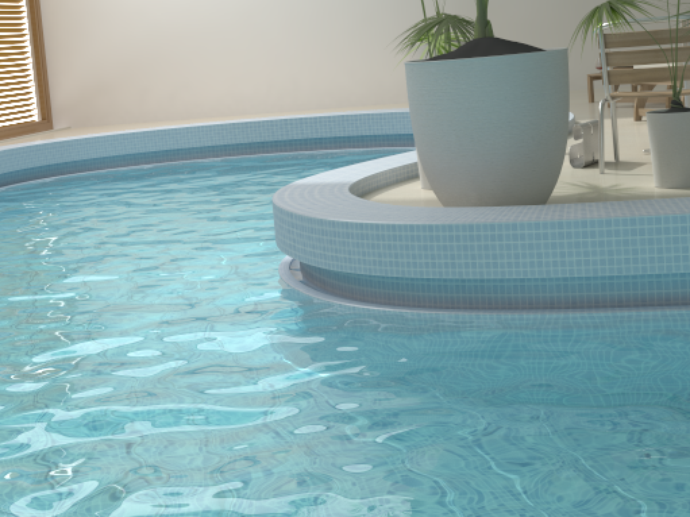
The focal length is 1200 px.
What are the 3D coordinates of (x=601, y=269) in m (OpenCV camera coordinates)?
(0.87, 0.03, 4.23)

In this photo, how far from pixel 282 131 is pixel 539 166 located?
664cm

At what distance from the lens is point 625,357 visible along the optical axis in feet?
12.2

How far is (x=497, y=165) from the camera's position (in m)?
4.75

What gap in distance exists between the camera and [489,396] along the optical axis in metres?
3.42

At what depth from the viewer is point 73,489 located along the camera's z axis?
114 inches

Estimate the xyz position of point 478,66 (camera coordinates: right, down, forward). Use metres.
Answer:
(0.51, -0.74, 4.66)

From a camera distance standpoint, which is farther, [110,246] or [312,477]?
[110,246]

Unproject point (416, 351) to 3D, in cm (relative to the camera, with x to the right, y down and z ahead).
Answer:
(23, 30, 394)

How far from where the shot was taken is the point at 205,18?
1363cm

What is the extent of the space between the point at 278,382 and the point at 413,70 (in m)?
1.69

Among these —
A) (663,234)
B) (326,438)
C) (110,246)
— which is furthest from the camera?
(110,246)

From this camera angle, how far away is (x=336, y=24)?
1335cm

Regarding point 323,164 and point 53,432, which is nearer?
point 53,432

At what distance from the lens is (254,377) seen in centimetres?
376

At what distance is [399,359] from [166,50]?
415 inches

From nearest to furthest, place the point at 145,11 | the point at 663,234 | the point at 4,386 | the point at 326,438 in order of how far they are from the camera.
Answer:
the point at 326,438, the point at 4,386, the point at 663,234, the point at 145,11

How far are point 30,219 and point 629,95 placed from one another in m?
4.08

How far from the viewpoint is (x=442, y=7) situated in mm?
13103

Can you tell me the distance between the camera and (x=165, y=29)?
13.7 meters

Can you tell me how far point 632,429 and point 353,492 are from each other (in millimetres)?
758

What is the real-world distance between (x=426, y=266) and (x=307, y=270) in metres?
0.93

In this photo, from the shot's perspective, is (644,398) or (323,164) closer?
(644,398)
